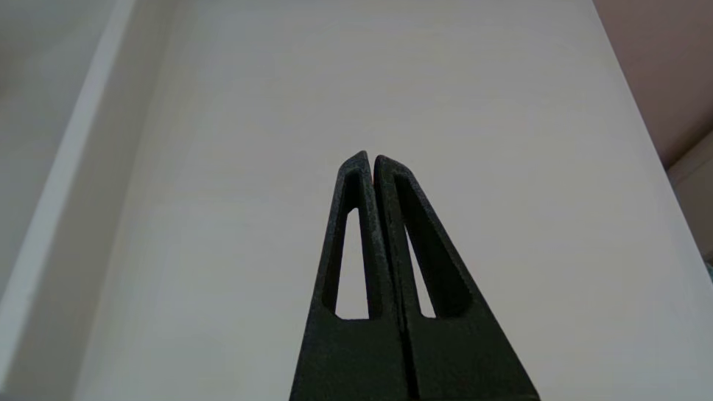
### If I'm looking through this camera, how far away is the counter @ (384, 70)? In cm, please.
39.1

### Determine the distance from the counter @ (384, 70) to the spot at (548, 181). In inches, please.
6.1

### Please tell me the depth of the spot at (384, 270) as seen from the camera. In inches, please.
3.5

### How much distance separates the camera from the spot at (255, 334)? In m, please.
0.276

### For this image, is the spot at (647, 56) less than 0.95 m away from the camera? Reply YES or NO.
YES

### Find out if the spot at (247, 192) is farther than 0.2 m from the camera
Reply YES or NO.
YES

